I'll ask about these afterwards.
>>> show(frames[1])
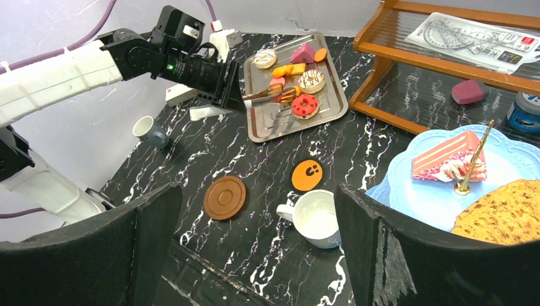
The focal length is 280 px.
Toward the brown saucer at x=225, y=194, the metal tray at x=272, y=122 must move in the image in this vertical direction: down.
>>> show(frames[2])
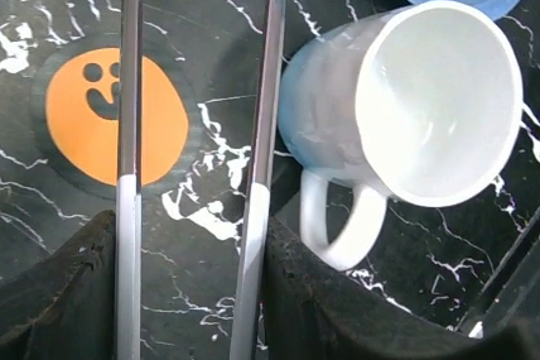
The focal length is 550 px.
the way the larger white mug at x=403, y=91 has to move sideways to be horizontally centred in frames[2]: left.
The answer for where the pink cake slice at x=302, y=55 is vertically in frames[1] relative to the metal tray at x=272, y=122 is up.
